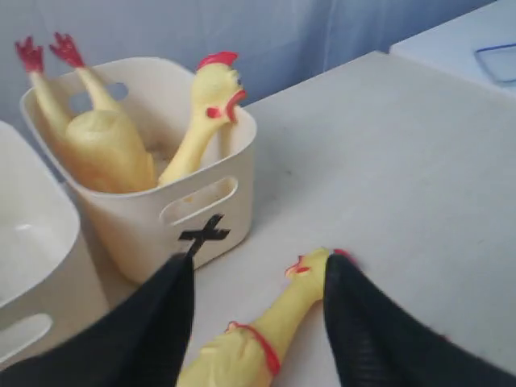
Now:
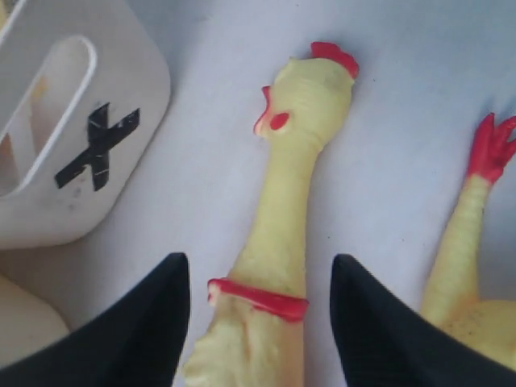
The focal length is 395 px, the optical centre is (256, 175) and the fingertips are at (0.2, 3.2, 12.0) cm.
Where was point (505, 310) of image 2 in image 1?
out of view
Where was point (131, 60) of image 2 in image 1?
[243, 203]
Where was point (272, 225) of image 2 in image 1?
[279, 313]
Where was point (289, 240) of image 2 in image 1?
[285, 325]
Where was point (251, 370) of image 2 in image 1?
[240, 362]
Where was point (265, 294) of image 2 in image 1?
[261, 337]
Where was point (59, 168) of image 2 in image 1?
[187, 228]
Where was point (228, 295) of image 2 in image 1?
[240, 328]
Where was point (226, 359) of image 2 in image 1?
[229, 348]
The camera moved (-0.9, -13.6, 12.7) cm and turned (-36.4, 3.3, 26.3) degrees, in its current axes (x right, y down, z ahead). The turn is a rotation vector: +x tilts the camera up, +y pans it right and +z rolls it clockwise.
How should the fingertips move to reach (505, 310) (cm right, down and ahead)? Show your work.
In image 1: out of view, so can't triangulate
Estimated depth ~ 17.4 cm
Right of the camera ~ 10.8 cm
Down from the camera ~ 5.8 cm
Offset = (right, down, depth) - fingertips = (10.8, 5.8, 17.4) - (0.2, 3.2, 12.0) = (10.6, 2.6, 5.4) cm
Would the fingertips close on that exact spot? no
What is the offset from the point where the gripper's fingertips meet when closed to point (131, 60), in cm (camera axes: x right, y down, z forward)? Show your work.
In image 1: (243, 203)
Lens distortion: small
Corrected for the turn = (243, 203) rotated by (36.4, -3.3, -26.3) degrees = (167, -55)
Parallax in y = -55 - 60 = -115 px
Pixels from centre = -55 - 175 = -230 px
Depth = (focal length * move down - pixels from centre * move ahead) / parallax = (395 * (-13.6) - (-230) * 12.7) / (-115) = (-5372 - (-2921)) / (-115) = -2451 / (-115) = 21.3 cm
Right of the camera = (x - centre x) * depth / focal length = (131 - 256) * 21.3 / 395 = -6.7 cm
Down from the camera = (y - centre y) * depth / focal length = (60 - 175) * 21.3 / 395 = -6.2 cm
Offset = (right, down, depth) - fingertips = (-6.7, -6.2, 21.3) - (0.2, 3.2, 12.0) = (-6.9, -9.4, 9.3) cm
Would the fingertips close on that exact spot? no
